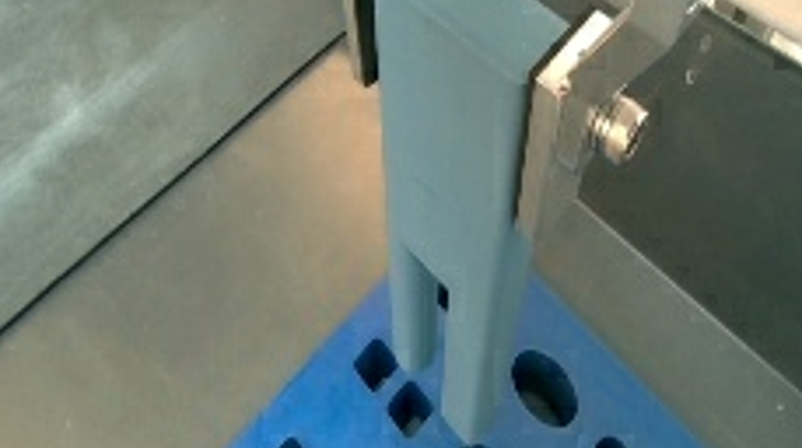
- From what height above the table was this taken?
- 378 millimetres
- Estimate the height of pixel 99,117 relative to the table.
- 56 millimetres
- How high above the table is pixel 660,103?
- 104 millimetres
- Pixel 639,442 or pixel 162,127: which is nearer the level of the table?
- Pixel 162,127
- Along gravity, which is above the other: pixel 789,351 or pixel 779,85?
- Pixel 779,85
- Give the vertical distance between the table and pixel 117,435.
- 0 millimetres
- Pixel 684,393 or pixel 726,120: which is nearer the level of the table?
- Pixel 684,393
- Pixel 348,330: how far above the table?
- 48 millimetres
